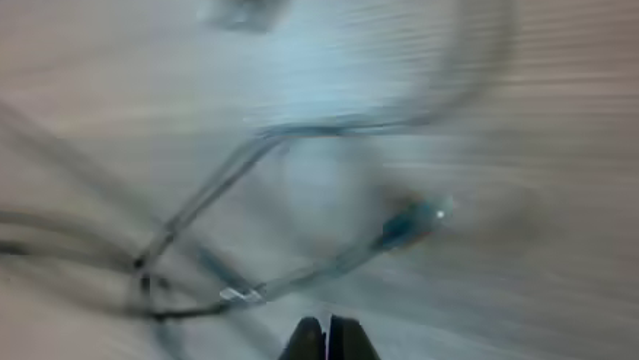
sensor-to-point at column 344, row 318 distance (centimetres): 20.8
camera range gap the point at column 315, row 161 over the point at column 575, row 238 (centimetres): 6.1
farther one between the point at column 370, row 194 and the point at column 532, row 311: point at column 370, row 194
